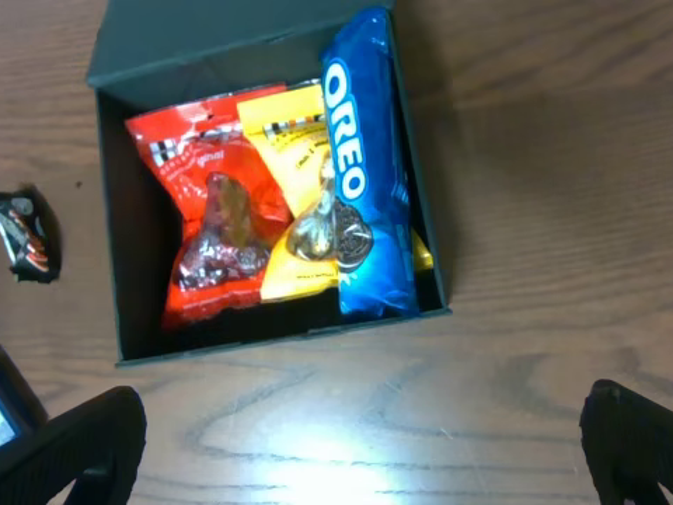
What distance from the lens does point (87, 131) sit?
15.25 inches

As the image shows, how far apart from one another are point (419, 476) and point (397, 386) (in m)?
0.061

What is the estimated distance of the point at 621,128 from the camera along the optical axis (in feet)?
0.993

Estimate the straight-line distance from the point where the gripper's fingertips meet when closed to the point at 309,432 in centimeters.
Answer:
24.9

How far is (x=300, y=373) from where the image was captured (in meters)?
0.330

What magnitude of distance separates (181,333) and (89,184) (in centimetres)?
16.3

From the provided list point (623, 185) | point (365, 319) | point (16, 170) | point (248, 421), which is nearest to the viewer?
point (365, 319)

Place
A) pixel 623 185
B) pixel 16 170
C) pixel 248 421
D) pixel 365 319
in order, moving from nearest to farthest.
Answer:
pixel 365 319 < pixel 623 185 < pixel 248 421 < pixel 16 170

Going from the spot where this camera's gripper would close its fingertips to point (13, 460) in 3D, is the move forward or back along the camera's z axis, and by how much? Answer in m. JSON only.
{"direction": "back", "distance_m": 0.027}

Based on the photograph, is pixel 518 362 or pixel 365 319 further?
pixel 518 362

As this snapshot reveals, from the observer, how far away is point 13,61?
410 millimetres

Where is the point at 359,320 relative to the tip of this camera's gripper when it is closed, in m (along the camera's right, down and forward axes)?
(0.008, 0.002, 0.152)

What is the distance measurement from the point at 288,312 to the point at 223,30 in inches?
7.24

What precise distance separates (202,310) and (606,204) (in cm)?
28.3

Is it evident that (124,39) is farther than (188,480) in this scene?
No

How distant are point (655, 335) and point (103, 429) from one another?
322 millimetres

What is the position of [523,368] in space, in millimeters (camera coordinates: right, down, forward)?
(126, 78, 300)

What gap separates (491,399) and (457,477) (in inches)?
2.25

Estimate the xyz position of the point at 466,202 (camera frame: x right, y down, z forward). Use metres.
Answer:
(0.093, -0.035, 0.320)

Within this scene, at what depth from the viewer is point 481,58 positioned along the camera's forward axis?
0.328m

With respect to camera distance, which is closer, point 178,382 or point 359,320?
point 359,320

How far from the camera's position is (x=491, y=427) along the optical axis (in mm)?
301

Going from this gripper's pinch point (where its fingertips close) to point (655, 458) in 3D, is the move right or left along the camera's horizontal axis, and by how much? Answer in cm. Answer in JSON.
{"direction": "right", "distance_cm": 4.5}

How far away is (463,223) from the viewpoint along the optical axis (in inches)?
12.53

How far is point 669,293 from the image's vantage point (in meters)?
0.286

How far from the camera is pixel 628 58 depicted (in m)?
0.306

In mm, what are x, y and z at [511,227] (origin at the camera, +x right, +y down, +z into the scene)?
(122, -17, 311)
